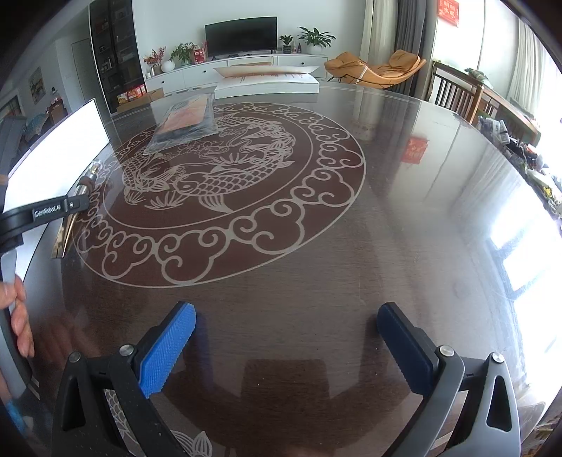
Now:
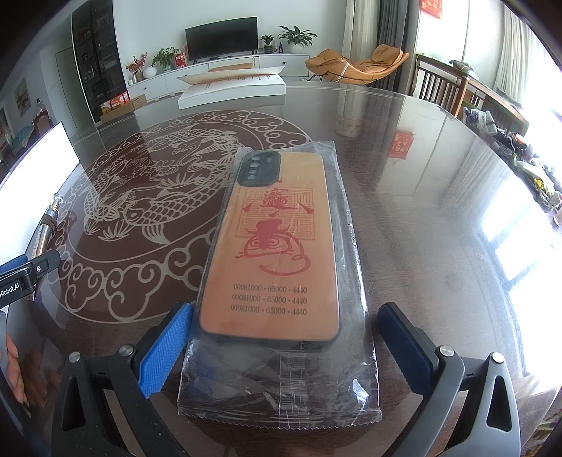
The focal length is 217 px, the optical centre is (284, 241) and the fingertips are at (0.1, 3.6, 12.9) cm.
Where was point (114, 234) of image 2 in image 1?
[164, 203]
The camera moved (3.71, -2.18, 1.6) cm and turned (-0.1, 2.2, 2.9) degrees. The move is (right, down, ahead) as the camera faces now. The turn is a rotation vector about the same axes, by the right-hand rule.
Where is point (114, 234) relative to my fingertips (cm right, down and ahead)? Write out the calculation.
Same point in image 1: (164, 203)
Lens distortion: too large to triangulate
Estimated depth: about 14.8 cm
Right of the camera: about -15.0 cm
Down from the camera: about -0.6 cm
Offset = (right, down, depth) - fingertips = (-15.0, -0.6, 14.8) - (0.1, 3.6, 12.9) = (-15.1, -4.2, 1.9) cm
Between the fingers? no
